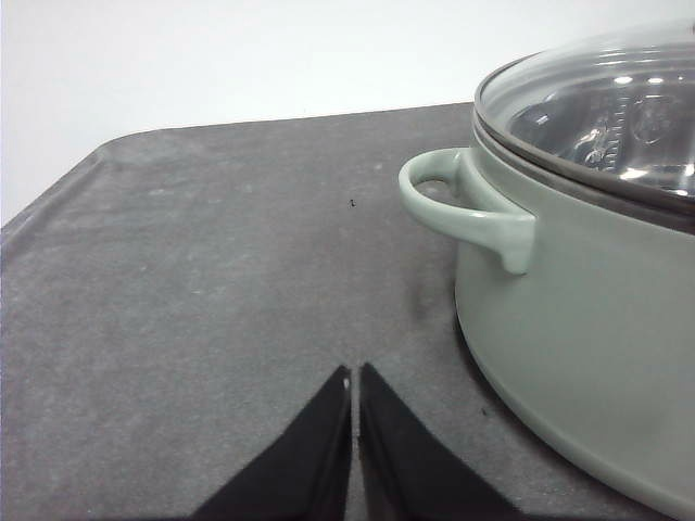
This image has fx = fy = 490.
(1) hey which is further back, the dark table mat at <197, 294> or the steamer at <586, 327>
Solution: The dark table mat
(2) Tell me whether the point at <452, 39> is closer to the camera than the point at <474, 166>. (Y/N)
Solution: N
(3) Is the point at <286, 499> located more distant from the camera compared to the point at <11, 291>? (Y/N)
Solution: N
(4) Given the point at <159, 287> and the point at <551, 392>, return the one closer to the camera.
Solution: The point at <551, 392>
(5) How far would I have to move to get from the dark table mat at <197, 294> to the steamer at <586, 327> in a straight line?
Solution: 28.6cm
